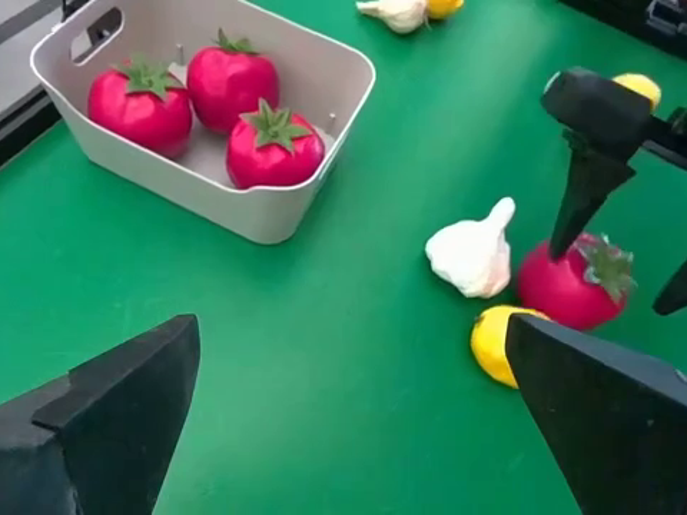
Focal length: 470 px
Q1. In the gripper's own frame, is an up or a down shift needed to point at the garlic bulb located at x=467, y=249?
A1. In the end effector's frame, pointing straight at the garlic bulb located at x=467, y=249 requires the gripper to move down.

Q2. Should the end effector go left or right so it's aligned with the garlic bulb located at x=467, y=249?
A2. Confirmed: right.

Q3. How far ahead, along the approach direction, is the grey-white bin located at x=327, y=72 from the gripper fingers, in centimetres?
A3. 27.9 cm.

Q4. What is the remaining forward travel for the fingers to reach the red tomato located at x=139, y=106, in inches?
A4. 8.9 in forward.

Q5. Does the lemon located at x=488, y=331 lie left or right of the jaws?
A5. Easy: right.

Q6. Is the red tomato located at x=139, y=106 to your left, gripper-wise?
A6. yes

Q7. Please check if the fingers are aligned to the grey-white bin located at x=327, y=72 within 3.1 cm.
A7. no

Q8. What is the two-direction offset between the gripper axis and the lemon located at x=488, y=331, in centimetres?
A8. The alignment correction needed for the lemon located at x=488, y=331 in gripper coordinates is 10.5 cm right and 8.8 cm down.

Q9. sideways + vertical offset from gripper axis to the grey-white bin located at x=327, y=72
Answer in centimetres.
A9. The gripper should go 0.1 cm right and 7.1 cm up.

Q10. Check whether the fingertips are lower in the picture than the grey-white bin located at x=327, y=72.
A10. Yes.

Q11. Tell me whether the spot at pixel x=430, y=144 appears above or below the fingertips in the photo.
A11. In the photo, the spot at pixel x=430, y=144 is above the fingertips.

